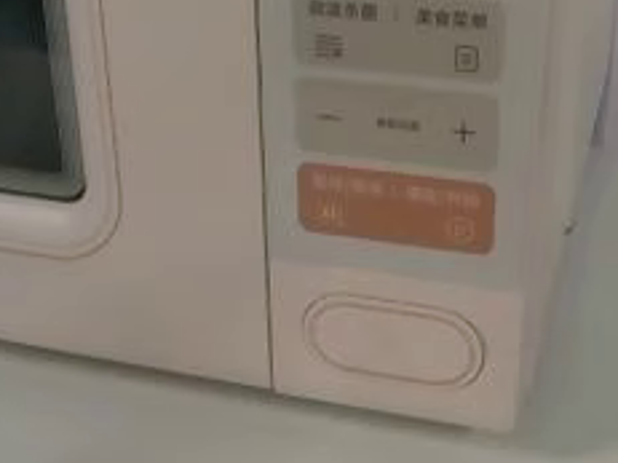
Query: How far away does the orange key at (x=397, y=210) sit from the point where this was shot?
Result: The camera is 30.8 centimeters from the orange key at (x=397, y=210).
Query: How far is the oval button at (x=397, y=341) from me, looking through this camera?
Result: It's roughly 32.7 centimeters from the lens.
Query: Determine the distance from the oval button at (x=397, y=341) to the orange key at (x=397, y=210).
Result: They're about 4.6 centimeters apart.
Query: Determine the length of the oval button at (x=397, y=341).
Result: Somewhere around 5.7 centimeters.
